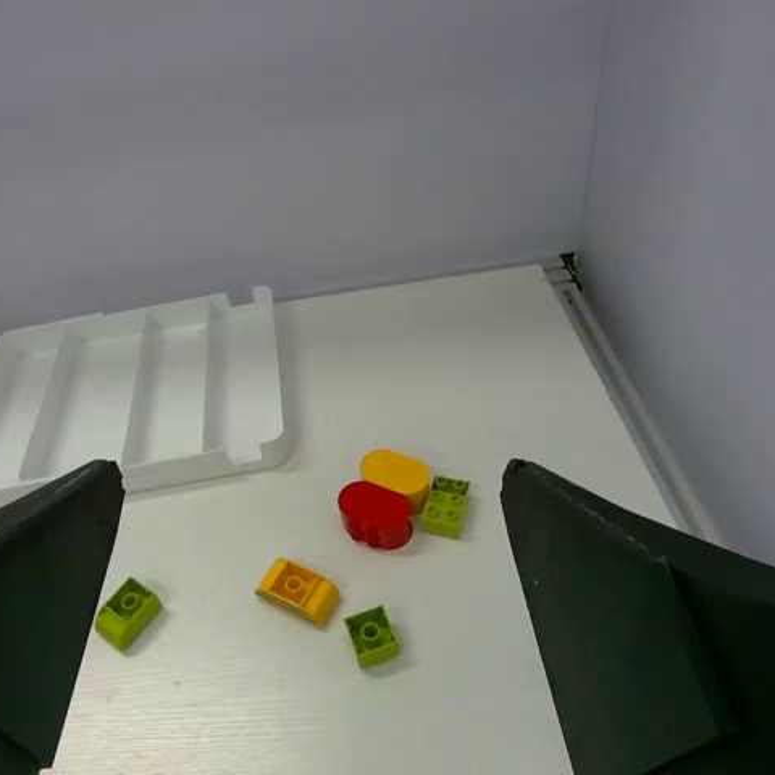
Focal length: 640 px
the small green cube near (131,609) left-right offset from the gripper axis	Left by 141 mm.
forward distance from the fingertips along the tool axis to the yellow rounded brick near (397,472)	220 mm.
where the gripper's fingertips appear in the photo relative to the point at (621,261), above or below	Below.
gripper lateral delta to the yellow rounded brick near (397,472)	Right by 76 mm.
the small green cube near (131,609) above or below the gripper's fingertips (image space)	Below.
